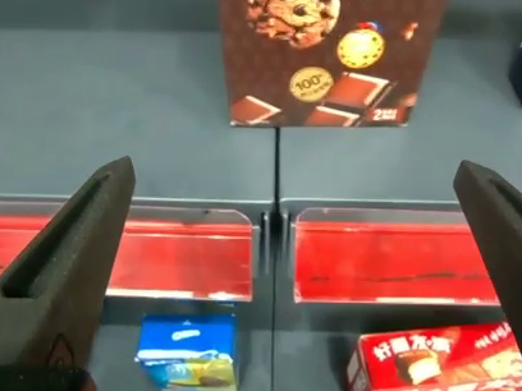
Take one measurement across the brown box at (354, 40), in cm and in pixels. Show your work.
Physical size ≈ 9.0 cm
Endpoints: (223, 40), (431, 40)
Size in pixels = 431 − 223 = 208 px
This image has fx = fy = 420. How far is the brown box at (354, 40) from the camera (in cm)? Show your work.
Depth = focal length × physical size ÷ size in pixels = 420 × 9.0 ÷ 208 = 18.2 cm
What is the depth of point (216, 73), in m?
0.245
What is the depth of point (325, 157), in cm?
20.6
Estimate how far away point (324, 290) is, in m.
0.196
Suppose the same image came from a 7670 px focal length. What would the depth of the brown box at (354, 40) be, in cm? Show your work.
Depth = focal length × physical size ÷ size in pixels = 7670 × 9.0 ÷ 208 = 331.9 cm
